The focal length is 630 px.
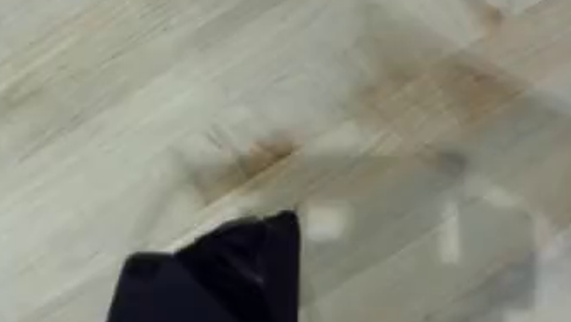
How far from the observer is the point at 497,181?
41.1 cm

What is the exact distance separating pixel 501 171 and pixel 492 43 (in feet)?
0.281

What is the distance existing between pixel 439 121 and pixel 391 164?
4.3 centimetres

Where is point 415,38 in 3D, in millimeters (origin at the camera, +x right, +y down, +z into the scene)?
(88, -82, 422)

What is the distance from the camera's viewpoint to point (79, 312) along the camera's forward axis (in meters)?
0.413

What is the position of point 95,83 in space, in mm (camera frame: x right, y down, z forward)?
(-128, -52, 427)

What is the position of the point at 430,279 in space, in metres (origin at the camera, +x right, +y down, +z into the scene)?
(0.096, 0.078, 0.407)

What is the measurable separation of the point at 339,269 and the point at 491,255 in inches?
3.93

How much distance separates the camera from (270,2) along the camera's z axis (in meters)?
0.428

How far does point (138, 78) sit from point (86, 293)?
0.483 feet

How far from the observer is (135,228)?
0.417 meters

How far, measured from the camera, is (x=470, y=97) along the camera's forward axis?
41.7 centimetres

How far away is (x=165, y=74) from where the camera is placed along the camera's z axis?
42.6 cm

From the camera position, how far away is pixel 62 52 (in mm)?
430

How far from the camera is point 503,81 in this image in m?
0.417

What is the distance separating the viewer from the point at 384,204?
1.354 feet

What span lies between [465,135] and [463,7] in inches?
3.39

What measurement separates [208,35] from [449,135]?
175mm
